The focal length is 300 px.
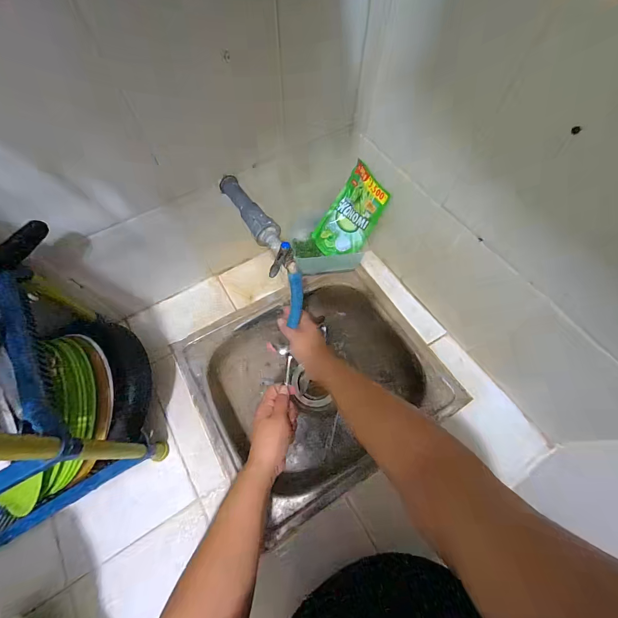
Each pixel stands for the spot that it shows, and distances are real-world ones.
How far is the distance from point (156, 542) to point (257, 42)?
2.571 ft

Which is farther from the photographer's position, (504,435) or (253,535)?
(504,435)

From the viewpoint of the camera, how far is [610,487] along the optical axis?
59.3 cm

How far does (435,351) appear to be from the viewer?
60.9cm

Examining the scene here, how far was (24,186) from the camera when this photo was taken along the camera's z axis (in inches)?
13.70

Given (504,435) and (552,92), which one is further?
(504,435)

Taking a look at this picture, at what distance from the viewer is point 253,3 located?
43.2cm

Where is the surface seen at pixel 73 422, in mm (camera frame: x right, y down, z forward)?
(-323, 156, 410)

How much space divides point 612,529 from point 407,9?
98.1cm

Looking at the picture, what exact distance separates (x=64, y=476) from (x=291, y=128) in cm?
64.6

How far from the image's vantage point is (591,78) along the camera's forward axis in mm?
280

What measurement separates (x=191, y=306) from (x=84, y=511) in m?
0.38

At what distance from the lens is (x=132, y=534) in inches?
18.21

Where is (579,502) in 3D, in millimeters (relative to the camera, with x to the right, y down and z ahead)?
(596, 427, 660)

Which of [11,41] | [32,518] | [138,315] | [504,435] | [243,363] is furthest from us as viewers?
[243,363]

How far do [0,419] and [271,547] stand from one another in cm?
39.7

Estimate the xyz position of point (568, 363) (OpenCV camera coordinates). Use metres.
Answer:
(0.371, 0.078, 0.428)

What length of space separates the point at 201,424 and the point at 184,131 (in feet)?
1.62

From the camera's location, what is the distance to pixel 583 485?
64.5 cm

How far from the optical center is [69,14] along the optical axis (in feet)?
1.14

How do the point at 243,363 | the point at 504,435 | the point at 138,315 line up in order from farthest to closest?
the point at 243,363 → the point at 138,315 → the point at 504,435

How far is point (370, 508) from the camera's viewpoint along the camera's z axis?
48.4cm

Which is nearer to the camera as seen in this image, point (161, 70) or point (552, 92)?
point (552, 92)
